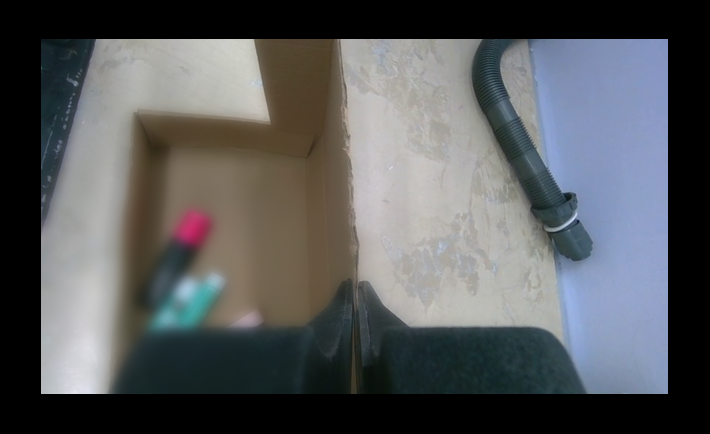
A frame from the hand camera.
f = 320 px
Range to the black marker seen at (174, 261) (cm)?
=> 32.7 cm
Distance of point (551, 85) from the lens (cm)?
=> 64.7 cm
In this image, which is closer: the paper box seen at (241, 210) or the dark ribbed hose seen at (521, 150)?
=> the paper box
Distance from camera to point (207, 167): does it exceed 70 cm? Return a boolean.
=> false
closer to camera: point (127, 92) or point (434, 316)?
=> point (127, 92)
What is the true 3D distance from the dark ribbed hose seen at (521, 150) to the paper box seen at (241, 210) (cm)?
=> 44.9 cm
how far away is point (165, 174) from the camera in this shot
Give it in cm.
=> 35.7 cm
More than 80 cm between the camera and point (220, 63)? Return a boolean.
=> false
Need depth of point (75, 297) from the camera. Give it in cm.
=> 30.7 cm
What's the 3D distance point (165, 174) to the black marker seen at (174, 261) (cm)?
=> 10.2 cm
